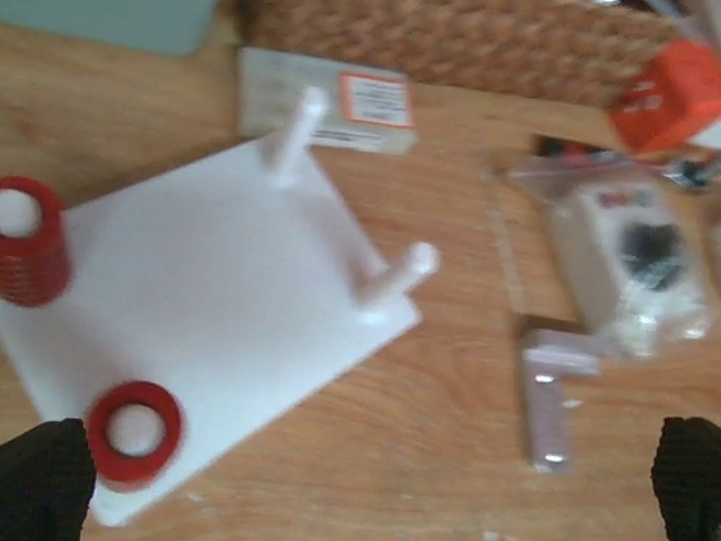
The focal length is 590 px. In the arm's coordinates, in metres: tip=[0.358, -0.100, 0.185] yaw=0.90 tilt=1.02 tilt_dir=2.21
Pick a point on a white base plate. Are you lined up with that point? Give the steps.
White base plate: at (217, 276)
Where the gripper would land if lowered vertically: (212, 520)
Offset right in the image: about -0.012 m
Offset up in the image: about 0.096 m
Image right, in the arm's axes = (cos(yaw), sin(yaw)) = (cos(0.90), sin(0.90)) = (0.622, 0.783)
Image up, in the arm's axes = (-sin(yaw), cos(yaw)) = (-0.783, 0.622)
Move = offset right * image right + offset up * image up = -0.012 * (0.622, 0.783) + 0.096 * (-0.783, 0.622) = (-0.083, 0.050) m
New position = tip + move = (0.358, -0.100) + (-0.083, 0.050) = (0.275, -0.050) m
Distance to move = sqrt((-0.083)^2 + 0.050^2) = 0.097 m
Lined up (within 0.02 m)? 0.097 >= 0.02, so no
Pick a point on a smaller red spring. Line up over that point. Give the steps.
Smaller red spring: at (29, 268)
Where the gripper would land if lowered vertically: (212, 520)
Offset right in the image: about -0.079 m
Offset up in the image: about 0.070 m
Image right, in the arm's axes = (cos(yaw), sin(yaw)) = (cos(0.90), sin(0.90)) = (0.622, 0.783)
Image up, in the arm's axes = (-sin(yaw), cos(yaw)) = (-0.783, 0.622)
Move = offset right * image right + offset up * image up = -0.079 * (0.622, 0.783) + 0.070 * (-0.783, 0.622) = (-0.104, -0.018) m
New position = tip + move = (0.358, -0.100) + (-0.104, -0.018) = (0.254, -0.118) m
Distance to move = sqrt((-0.104)^2 + (-0.018)^2) = 0.106 m
Lined up already (within 0.02 m)? 0.106 >= 0.02, so no
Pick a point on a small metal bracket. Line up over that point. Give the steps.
Small metal bracket: at (555, 353)
Where the gripper would land if lowered vertically: (212, 520)
Offset right in the image: about 0.163 m
Offset up in the image: about 0.082 m
Image right, in the arm's axes = (cos(yaw), sin(yaw)) = (cos(0.90), sin(0.90)) = (0.622, 0.783)
Image up, in the arm's axes = (-sin(yaw), cos(yaw)) = (-0.783, 0.622)
Move = offset right * image right + offset up * image up = 0.163 * (0.622, 0.783) + 0.082 * (-0.783, 0.622) = (0.037, 0.179) m
New position = tip + move = (0.358, -0.100) + (0.037, 0.179) = (0.395, 0.079) m
Distance to move = sqrt(0.037^2 + 0.179^2) = 0.183 m
Lined up already (within 0.02 m)? 0.183 >= 0.02, so no
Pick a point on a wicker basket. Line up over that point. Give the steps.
Wicker basket: at (443, 26)
Where the gripper would land if lowered vertically: (212, 520)
Offset right in the image: about 0.084 m
Offset up in the image: about 0.244 m
Image right, in the arm's axes = (cos(yaw), sin(yaw)) = (cos(0.90), sin(0.90)) = (0.622, 0.783)
Image up, in the arm's axes = (-sin(yaw), cos(yaw)) = (-0.783, 0.622)
Move = offset right * image right + offset up * image up = 0.084 * (0.622, 0.783) + 0.244 * (-0.783, 0.622) = (-0.139, 0.218) m
New position = tip + move = (0.358, -0.100) + (-0.139, 0.218) = (0.219, 0.118) m
Distance to move = sqrt((-0.139)^2 + 0.218^2) = 0.259 m
Lined up already (within 0.02 m)? 0.259 >= 0.02, so no
